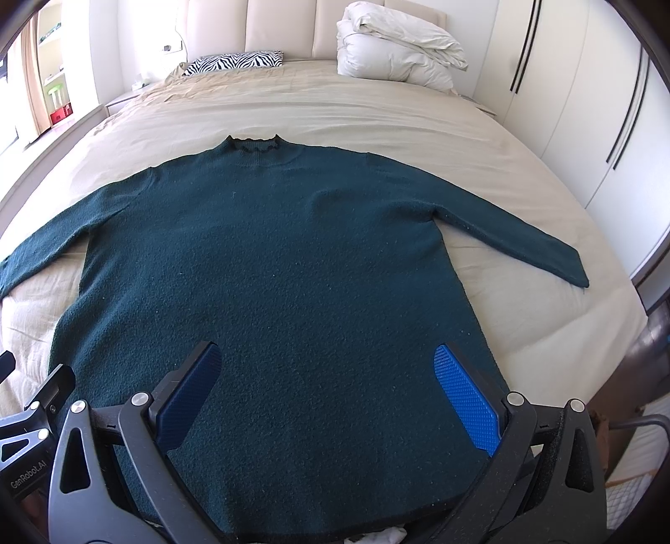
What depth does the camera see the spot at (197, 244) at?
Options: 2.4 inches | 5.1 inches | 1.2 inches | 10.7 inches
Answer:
10.7 inches
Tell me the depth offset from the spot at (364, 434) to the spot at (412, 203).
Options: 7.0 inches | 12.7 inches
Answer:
7.0 inches
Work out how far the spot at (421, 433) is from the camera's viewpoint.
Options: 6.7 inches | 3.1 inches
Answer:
6.7 inches
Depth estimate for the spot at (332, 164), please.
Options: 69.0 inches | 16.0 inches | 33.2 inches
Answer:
16.0 inches
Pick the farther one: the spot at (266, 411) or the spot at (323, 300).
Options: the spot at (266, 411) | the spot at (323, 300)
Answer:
the spot at (323, 300)
